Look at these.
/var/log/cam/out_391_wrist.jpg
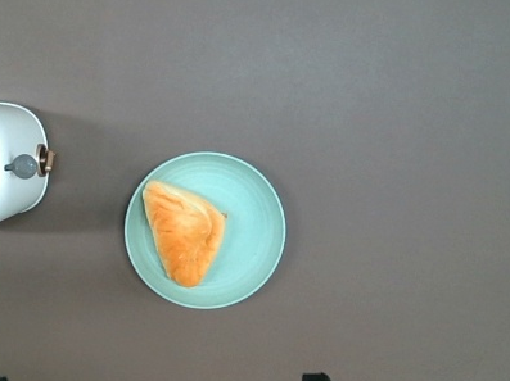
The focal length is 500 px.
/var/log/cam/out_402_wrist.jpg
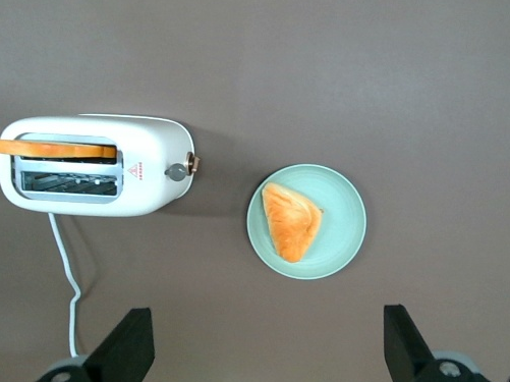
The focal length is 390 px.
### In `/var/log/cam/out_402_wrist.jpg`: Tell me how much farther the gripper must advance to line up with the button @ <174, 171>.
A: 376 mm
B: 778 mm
A

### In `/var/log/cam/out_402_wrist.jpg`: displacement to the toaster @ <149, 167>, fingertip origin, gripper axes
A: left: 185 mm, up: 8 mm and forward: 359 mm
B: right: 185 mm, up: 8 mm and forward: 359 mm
A

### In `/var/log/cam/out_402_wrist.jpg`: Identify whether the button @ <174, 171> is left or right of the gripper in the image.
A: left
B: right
A

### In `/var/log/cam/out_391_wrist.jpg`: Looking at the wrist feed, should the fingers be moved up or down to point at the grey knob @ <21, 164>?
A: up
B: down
A

